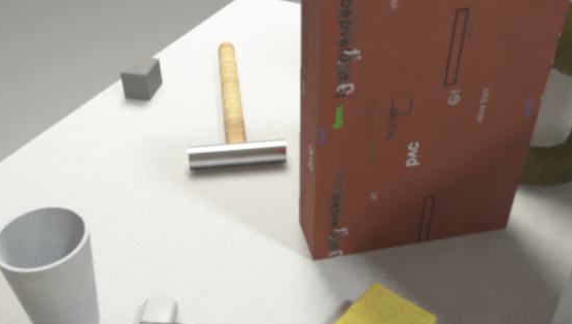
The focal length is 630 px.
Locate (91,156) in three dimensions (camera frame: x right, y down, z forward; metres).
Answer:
(-0.232, -0.007, 0.738)

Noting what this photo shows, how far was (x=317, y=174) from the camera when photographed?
1.766 ft

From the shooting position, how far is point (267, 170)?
0.713 meters

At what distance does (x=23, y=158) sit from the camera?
73.5 cm

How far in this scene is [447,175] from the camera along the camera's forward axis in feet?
1.883

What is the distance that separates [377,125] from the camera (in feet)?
1.710

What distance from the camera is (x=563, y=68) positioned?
0.622m

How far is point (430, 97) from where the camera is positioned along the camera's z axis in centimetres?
51.7

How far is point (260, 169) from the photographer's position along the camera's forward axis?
715mm

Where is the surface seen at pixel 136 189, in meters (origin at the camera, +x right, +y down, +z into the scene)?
(-0.165, 0.030, 0.688)

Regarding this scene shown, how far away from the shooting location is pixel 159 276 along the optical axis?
587mm

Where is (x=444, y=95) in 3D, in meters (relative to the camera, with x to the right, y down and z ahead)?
(0.129, -0.054, 0.519)
